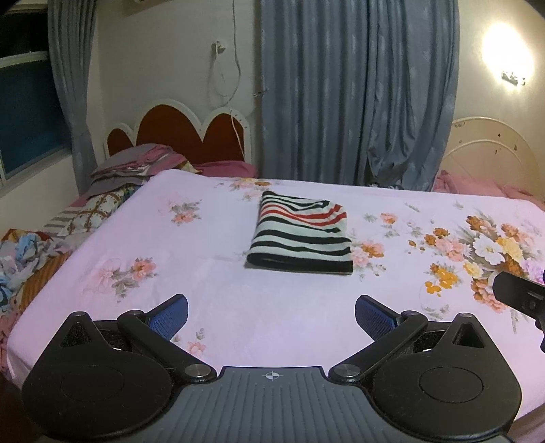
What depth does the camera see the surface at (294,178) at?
1.89 meters
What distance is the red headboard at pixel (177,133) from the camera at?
1.80 meters
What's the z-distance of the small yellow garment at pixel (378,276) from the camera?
small yellow garment not found
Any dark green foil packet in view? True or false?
false
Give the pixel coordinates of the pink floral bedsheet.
(238,307)
